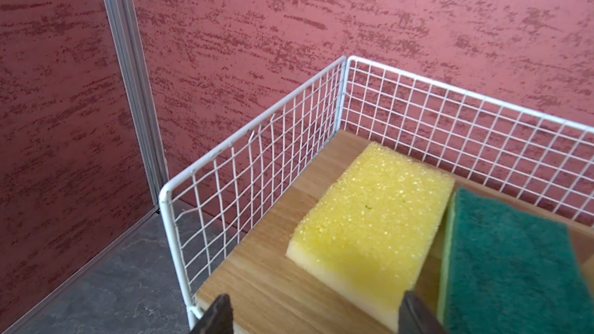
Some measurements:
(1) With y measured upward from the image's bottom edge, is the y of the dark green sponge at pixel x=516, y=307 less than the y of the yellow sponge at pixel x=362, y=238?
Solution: Yes.
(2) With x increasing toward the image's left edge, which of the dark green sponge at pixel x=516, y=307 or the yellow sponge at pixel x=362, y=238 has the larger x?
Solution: The yellow sponge.
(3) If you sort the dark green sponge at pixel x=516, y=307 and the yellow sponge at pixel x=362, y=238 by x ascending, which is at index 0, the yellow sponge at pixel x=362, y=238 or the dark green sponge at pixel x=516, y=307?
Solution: The yellow sponge.
